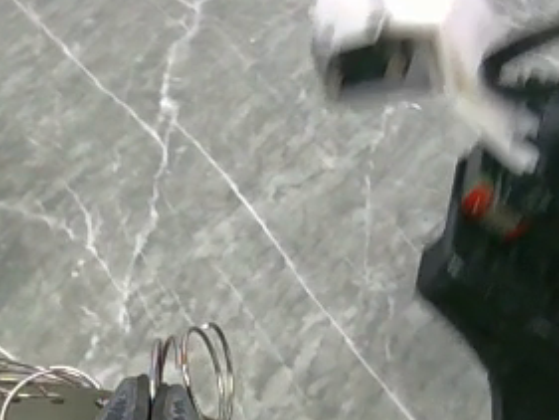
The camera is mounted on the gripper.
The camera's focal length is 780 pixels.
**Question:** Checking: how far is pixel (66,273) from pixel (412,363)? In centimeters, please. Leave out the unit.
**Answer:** 22.3

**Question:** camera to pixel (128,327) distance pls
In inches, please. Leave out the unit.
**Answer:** 18.2

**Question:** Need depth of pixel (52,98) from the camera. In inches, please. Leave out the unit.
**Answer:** 24.5

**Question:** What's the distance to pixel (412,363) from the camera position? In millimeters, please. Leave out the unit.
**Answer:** 445

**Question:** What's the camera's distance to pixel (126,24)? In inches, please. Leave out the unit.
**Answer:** 27.2

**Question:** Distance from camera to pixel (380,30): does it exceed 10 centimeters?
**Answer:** Yep

